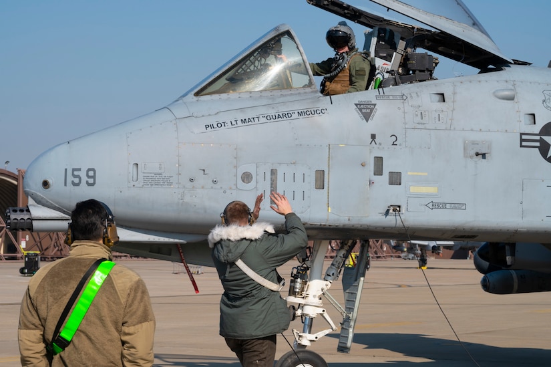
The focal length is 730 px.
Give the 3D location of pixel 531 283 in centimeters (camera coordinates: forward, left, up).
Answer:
(1234, -435, -170)

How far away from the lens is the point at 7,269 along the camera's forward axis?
40844 millimetres

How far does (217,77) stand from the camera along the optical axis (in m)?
7.72

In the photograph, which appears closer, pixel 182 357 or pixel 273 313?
pixel 273 313

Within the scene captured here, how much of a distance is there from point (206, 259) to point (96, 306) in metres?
4.19

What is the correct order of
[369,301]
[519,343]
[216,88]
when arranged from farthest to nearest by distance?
[369,301]
[519,343]
[216,88]

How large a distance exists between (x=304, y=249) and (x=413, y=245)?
52.4 metres

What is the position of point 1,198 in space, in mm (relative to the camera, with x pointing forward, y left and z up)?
(53500, 20241, -1083)

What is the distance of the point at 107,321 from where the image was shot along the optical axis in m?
3.85

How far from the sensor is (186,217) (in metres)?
7.28

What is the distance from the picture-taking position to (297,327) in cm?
1502

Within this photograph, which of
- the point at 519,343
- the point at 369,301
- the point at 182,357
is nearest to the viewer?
the point at 182,357

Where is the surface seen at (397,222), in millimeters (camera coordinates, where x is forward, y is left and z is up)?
(7648, -1281, -415)

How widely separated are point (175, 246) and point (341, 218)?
1858 mm

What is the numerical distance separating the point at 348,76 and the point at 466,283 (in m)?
28.7

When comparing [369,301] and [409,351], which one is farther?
[369,301]

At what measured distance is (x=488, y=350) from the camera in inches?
492

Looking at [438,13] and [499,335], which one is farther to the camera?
[499,335]

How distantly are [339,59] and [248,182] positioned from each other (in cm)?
207

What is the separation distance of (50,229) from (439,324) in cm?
1170

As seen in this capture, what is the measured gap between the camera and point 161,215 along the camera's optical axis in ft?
23.7

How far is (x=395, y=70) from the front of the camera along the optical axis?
847 centimetres

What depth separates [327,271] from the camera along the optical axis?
8.19 m
